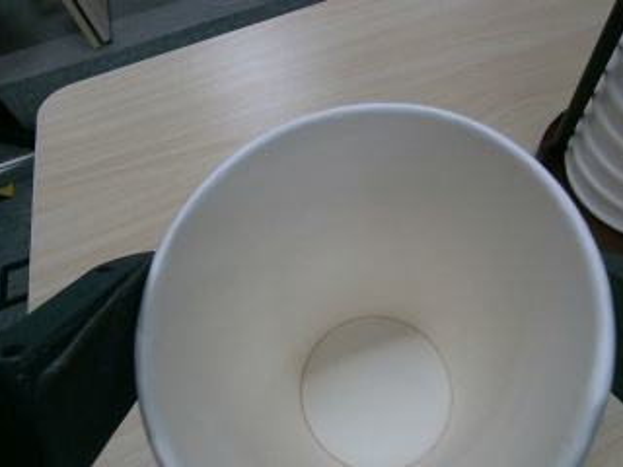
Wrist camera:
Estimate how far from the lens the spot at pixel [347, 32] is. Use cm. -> 29.4 centimeters
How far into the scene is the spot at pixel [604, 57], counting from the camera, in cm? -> 14.6 centimeters
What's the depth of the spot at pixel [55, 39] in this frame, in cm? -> 184.6 centimeters
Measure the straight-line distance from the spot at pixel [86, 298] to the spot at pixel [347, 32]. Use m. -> 0.278 meters
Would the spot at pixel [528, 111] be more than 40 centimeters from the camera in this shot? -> Nope
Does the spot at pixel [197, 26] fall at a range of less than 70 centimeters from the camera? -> Nope
